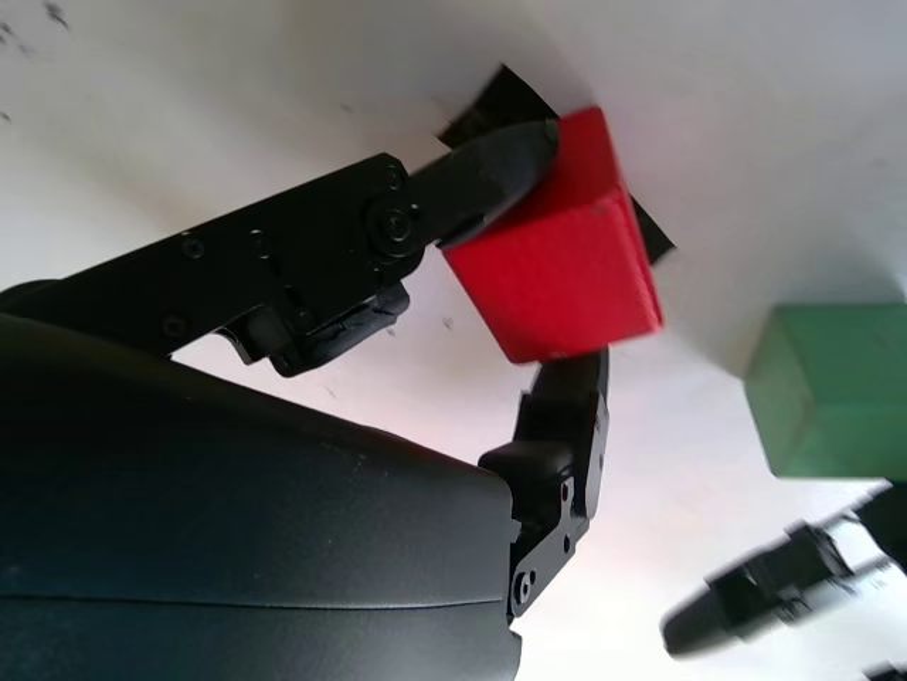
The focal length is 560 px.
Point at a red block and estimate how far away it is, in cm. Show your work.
Position in the image: (559, 284)
Endpoints: (455, 272), (633, 216)
Apparent span = √((633 - 455)² + (272 - 216)²) = 187 px
Actual span ≈ 4.6 cm
Depth = focal length × actual span / apparent span = 560 × 4.6 / 187 = 13.8 cm
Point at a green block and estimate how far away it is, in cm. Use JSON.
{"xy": [826, 376], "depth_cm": 17.4}
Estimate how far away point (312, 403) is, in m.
0.271
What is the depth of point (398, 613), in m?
0.073
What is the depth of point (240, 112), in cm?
16.9
